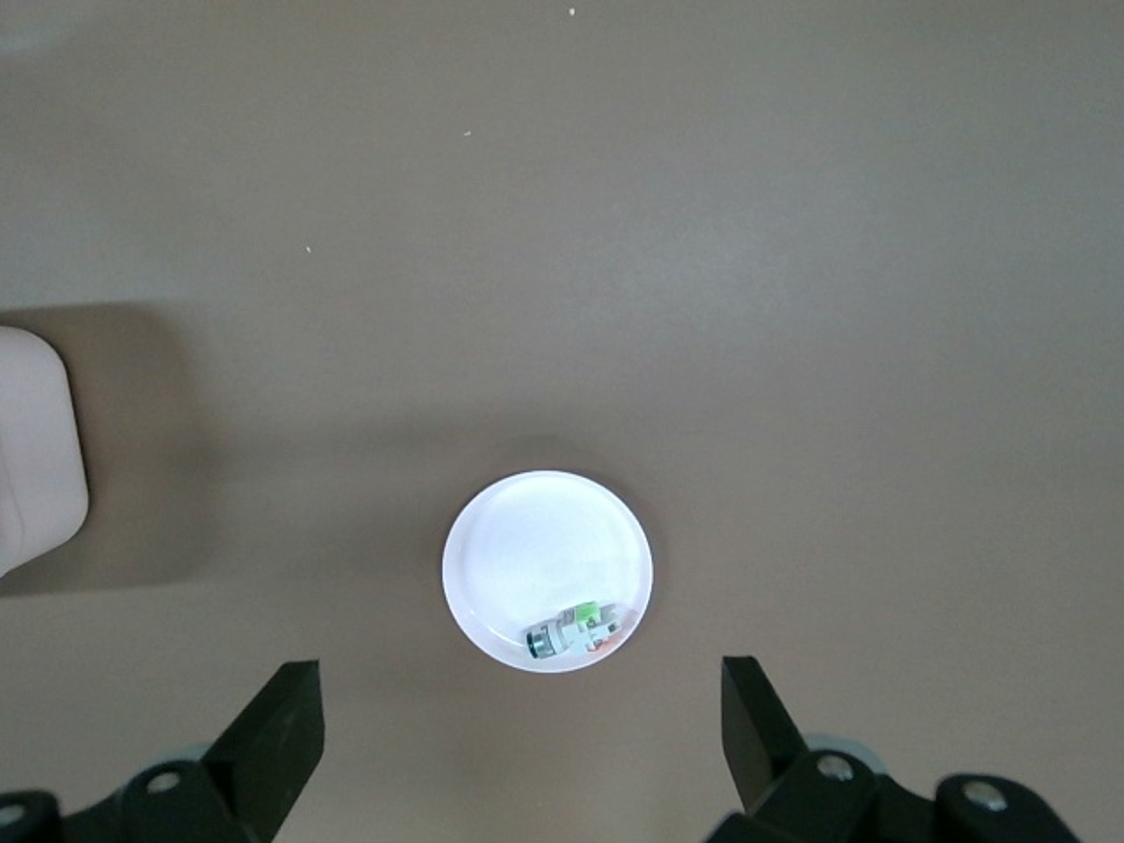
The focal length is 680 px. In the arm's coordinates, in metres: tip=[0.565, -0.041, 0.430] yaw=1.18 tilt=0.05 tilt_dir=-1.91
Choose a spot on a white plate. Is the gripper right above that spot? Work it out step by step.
White plate: at (545, 543)
Spot straight below the gripper: (574, 433)
Gap right in the picture ≈ -0.027 m
Gap up in the picture ≈ -0.097 m
Picture right, in the arm's axes = (cos(yaw), sin(yaw)) = (cos(1.18), sin(1.18)) = (0.381, 0.925)
Picture up, in the arm's axes = (-sin(yaw), cos(yaw)) = (-0.925, 0.381)
Move = gap right · picture right + gap up · picture up = -0.027 · (0.381, 0.925) + (-0.097) · (-0.925, 0.381) = (0.079, -0.062) m
Goal = tip + move = (0.565, -0.041) + (0.079, -0.062) = (0.644, -0.103) m
Distance to move = √(0.079² + (-0.062)²) = 0.100 m
Lined up (within 0.02 m)? 0.100 ≥ 0.02, so no
